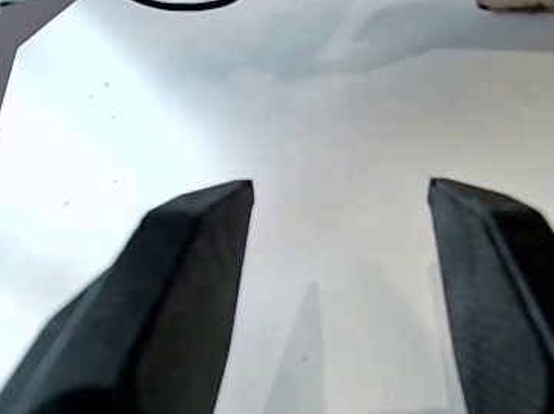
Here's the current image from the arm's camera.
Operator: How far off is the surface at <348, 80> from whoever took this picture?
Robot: roughly 20 cm
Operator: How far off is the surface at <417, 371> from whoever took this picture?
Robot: roughly 11 cm
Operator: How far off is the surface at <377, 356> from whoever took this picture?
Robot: roughly 12 cm
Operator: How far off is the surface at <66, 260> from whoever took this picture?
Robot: roughly 24 cm
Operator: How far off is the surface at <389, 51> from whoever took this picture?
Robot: roughly 20 cm
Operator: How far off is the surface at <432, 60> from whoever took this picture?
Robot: roughly 18 cm
